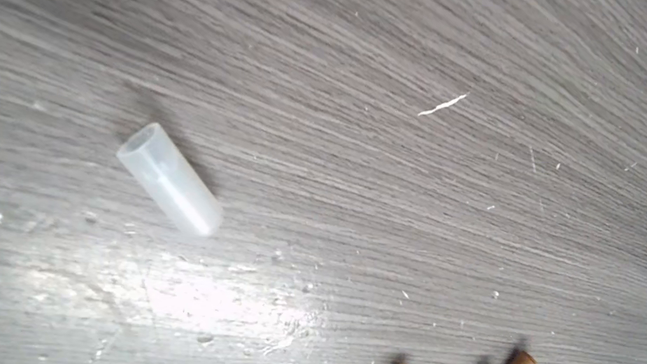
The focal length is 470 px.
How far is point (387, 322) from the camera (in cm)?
22.6
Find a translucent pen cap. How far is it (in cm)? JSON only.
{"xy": [153, 159], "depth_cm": 14.4}
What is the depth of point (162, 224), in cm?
16.1
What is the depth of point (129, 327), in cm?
17.1
